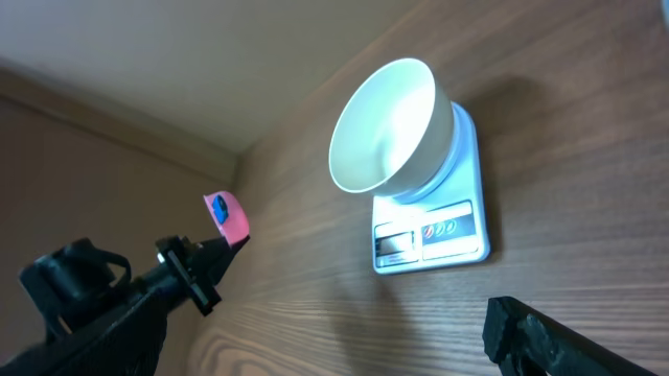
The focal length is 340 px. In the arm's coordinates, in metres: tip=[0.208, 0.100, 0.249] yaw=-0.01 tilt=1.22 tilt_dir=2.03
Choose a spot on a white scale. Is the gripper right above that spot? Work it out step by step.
White scale: at (429, 220)
Where the gripper would land: (622, 367)
Offset right in the picture ~ -0.122 m
Offset up in the picture ~ 0.155 m
Picture right, in the arm's axes = (cos(yaw), sin(yaw)) = (cos(-0.01), sin(-0.01)) = (1.000, -0.010)
Picture up, in the arm's axes = (-sin(yaw), cos(yaw)) = (0.010, 1.000)
Move = offset right * picture right + offset up * picture up = -0.122 * (1.000, -0.010) + 0.155 * (0.010, 1.000) = (-0.120, 0.156) m
New position = tip + move = (0.208, 0.100) + (-0.120, 0.156) = (0.088, 0.256) m
Length of the move = sqrt((-0.120)**2 + 0.156**2) = 0.197 m
Lined up (within 0.02 m)? 0.197 >= 0.02, so no
